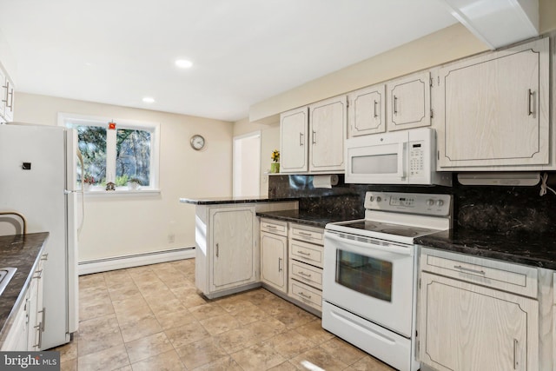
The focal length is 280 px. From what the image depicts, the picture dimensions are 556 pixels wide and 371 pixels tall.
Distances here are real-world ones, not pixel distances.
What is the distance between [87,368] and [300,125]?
9.12ft

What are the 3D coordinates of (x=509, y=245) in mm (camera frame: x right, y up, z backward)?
(1318, -341, -1609)

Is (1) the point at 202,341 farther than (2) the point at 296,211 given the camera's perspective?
No

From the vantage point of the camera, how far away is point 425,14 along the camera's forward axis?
1884mm

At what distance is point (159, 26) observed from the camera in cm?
206

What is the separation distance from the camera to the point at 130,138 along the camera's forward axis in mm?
4340

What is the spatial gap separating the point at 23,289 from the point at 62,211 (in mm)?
1187

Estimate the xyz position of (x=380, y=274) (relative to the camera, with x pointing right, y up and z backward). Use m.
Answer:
(0.73, -0.62, -1.99)

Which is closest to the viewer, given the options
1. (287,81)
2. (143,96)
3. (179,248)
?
(287,81)

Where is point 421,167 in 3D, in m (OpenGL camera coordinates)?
(1.06, 0.13, -2.07)

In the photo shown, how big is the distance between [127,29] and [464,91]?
2458 mm

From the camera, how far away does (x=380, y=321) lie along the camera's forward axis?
198cm

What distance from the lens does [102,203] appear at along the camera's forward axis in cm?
399

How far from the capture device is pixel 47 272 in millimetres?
2059

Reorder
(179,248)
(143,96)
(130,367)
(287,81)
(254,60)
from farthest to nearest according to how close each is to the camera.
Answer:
(179,248) > (143,96) > (287,81) > (254,60) > (130,367)

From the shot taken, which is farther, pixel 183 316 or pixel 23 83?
pixel 23 83

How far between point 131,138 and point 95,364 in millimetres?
3256

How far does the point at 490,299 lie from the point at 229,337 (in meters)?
1.82

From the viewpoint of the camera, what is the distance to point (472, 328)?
1.58 metres

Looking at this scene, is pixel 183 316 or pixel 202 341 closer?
pixel 202 341

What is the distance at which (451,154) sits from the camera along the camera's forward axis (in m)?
2.00

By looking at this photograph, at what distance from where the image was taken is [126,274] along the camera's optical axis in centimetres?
386

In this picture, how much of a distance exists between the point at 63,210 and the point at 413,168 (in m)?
2.64
